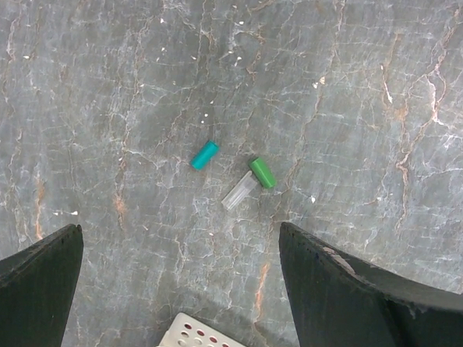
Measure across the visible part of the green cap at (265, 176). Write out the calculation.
Actual size ≈ 3.1 cm
Endpoints: (254, 160), (272, 186)
Size in the image = sqrt((272 - 254)^2 + (186 - 160)^2) = 32 px
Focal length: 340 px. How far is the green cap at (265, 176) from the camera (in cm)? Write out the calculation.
Distance from the camera = focal length * actual size / size in the image = 340 * 3.1 / 32 = 32.9 cm
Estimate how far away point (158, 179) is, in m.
0.356
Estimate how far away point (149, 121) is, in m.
0.347
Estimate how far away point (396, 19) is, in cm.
28.4
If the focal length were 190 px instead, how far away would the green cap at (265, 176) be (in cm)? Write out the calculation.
Distance from the camera = focal length * actual size / size in the image = 190 * 3.1 / 32 = 18.4 cm
